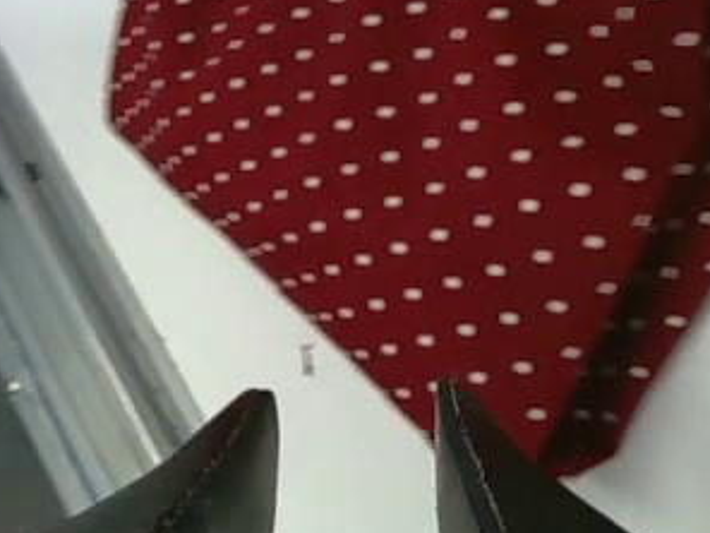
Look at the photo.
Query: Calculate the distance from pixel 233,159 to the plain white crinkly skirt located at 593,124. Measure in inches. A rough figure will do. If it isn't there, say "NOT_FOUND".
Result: NOT_FOUND
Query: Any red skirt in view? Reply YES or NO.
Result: YES
